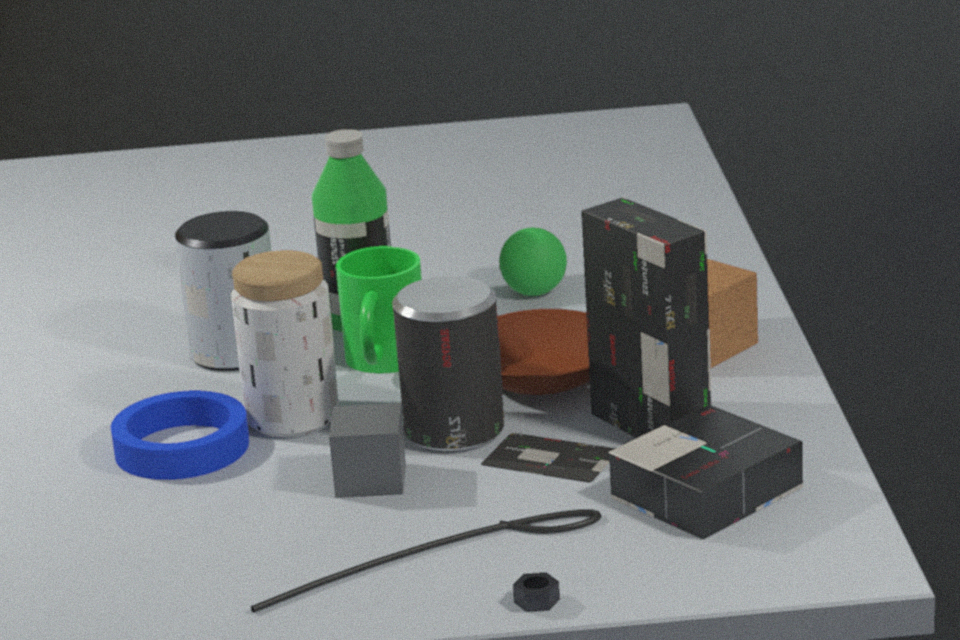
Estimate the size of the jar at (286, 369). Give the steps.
Physical span ≈ 13.6 cm
Opposite edges: (275, 251), (293, 436)
Apparent span = √((293 - 275)² + (436 - 251)²) = 186 px
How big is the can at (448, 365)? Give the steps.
Physical span ≈ 12.6 cm
Opposite edges: (442, 277), (455, 452)
Apparent span = √((455 - 442)² + (452 - 277)²) = 175 px
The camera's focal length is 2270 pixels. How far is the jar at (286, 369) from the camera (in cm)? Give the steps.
Depth = focal length × physical span / apparent span = 2270 × 13.6 / 186 = 166.0 cm
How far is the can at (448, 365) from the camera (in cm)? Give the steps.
Depth = focal length × physical span / apparent span = 2270 × 12.6 / 175 = 163.4 cm
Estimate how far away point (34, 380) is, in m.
1.797
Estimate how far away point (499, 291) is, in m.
1.902
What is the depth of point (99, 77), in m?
4.873
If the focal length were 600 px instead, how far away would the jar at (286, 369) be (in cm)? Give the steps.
Depth = focal length × physical span / apparent span = 600 × 13.6 / 186 = 43.9 cm
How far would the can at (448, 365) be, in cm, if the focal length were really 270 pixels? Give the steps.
Depth = focal length × physical span / apparent span = 270 × 12.6 / 175 = 19.4 cm
